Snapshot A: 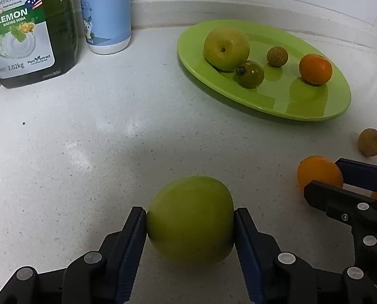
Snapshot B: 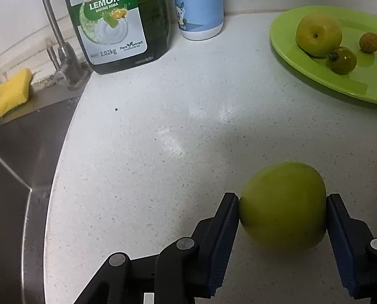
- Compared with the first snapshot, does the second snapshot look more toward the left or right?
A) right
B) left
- B
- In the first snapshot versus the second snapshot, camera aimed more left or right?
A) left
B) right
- B
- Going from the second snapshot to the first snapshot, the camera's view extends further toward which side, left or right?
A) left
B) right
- B
